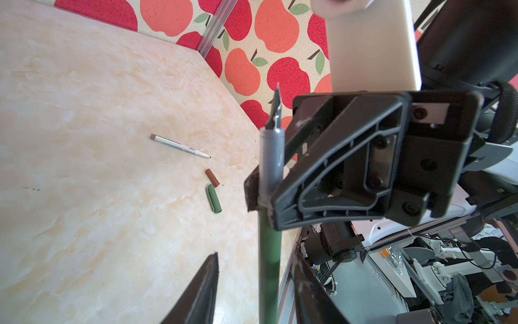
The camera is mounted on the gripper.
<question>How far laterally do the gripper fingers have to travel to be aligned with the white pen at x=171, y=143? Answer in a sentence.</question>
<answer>The off-center distance of the white pen at x=171, y=143 from the gripper centerline is 6.6 inches to the left.</answer>
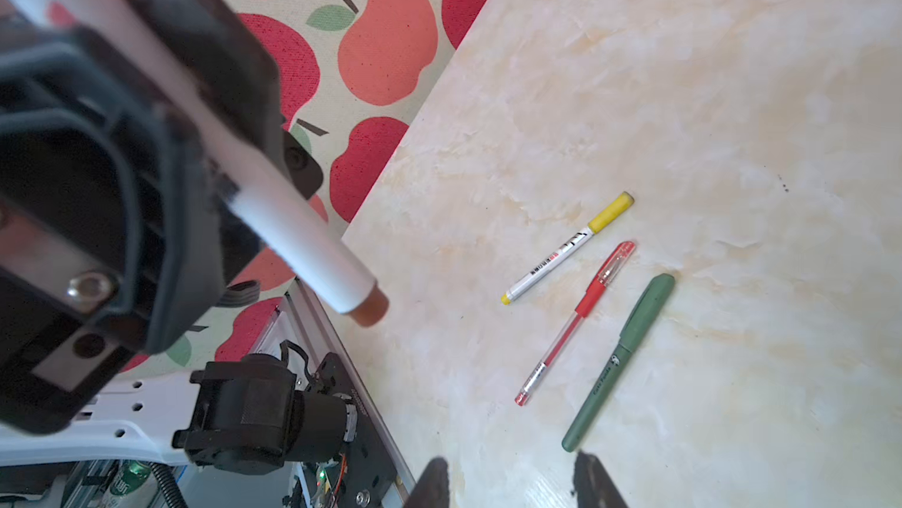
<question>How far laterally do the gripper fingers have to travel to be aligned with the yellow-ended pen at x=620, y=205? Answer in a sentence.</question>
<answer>The off-center distance of the yellow-ended pen at x=620, y=205 from the gripper centerline is 3.7 inches to the right.</answer>
